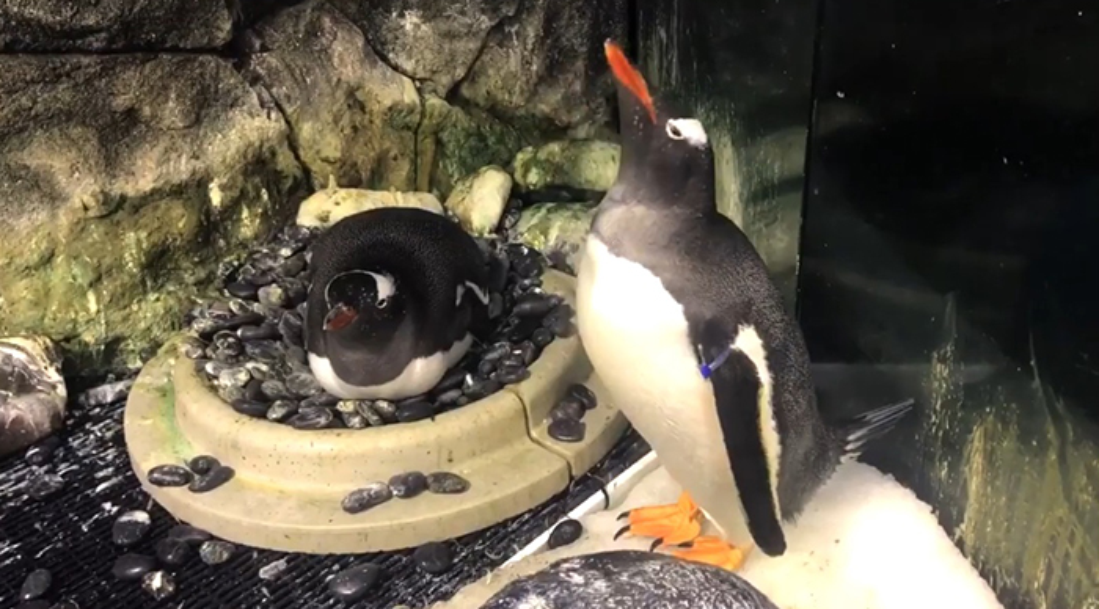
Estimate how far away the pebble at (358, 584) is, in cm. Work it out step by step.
Edges: (330, 592), (382, 571)
Actual size ≈ 9.2 cm
Apparent size = √((382 − 330)² + (592 − 571)²) = 56 px
Focal length ≈ 1120 px
Depth = focal length × actual size / apparent size = 1120 × 9.2 / 56 = 184.0 cm
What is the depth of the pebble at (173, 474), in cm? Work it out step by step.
Edges: (146, 475), (193, 475)
Actual size ≈ 8.4 cm
Apparent size = 193 − 146 = 47 px
Depth = focal length × actual size / apparent size = 1120 × 8.4 / 47 = 200.2 cm
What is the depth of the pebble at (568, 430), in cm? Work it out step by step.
Edges: (547, 428), (585, 432)
Actual size ≈ 7.3 cm
Apparent size = √((585 − 547)² + (432 − 428)²) = 38 px
Depth = focal length × actual size / apparent size = 1120 × 7.3 / 38 = 215.2 cm
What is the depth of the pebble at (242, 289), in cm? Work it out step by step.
Edges: (226, 286), (257, 293)
Actual size ≈ 7.2 cm
Apparent size = √((257 − 226)² + (293 − 286)²) = 32 px
Depth = focal length × actual size / apparent size = 1120 × 7.2 / 32 = 252.0 cm
